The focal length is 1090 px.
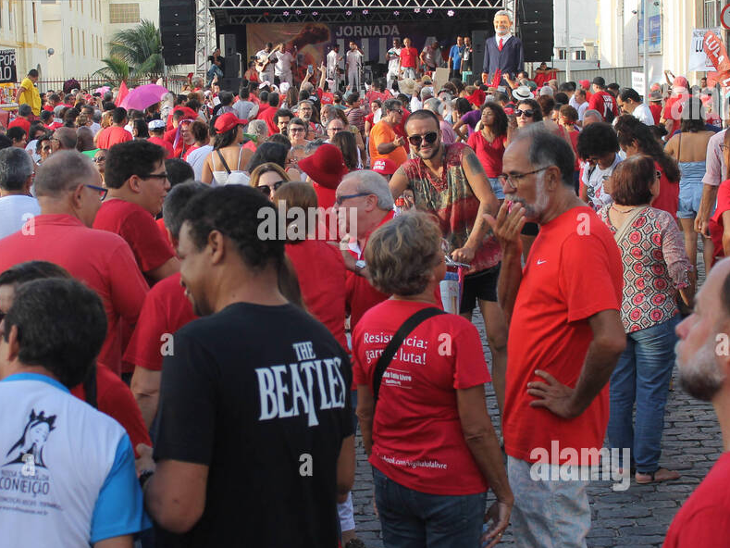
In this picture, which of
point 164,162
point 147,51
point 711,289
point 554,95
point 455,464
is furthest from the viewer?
point 147,51

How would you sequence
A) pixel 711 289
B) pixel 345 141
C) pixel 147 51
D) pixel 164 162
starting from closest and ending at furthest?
pixel 711 289 < pixel 164 162 < pixel 345 141 < pixel 147 51

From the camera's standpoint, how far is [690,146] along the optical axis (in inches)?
391

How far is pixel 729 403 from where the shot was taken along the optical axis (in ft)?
7.24

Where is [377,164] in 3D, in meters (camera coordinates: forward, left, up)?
(9.71, -0.11, 0.98)

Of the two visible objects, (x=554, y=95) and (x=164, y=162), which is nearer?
(x=164, y=162)

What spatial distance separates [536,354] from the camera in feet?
13.1

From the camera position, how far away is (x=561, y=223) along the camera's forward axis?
4.00m

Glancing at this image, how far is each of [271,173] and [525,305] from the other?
2.21 m

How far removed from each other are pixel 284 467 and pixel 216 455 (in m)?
0.18

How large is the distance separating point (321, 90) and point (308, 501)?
27.0 m

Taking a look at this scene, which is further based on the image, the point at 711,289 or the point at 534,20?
the point at 534,20

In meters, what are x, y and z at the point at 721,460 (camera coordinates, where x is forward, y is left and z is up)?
(2.23, -0.71, -0.37)

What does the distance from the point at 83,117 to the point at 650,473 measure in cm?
1023

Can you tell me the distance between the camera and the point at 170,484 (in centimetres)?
256

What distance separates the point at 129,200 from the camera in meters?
5.20

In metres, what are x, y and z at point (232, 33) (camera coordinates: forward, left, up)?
(33.01, 4.04, 7.33)

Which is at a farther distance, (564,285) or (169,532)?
(564,285)

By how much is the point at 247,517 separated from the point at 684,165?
8.13 metres

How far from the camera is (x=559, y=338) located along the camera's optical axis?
3.93m

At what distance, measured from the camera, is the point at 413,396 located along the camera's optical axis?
12.4 feet

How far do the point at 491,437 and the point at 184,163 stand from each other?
342cm

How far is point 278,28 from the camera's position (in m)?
33.6
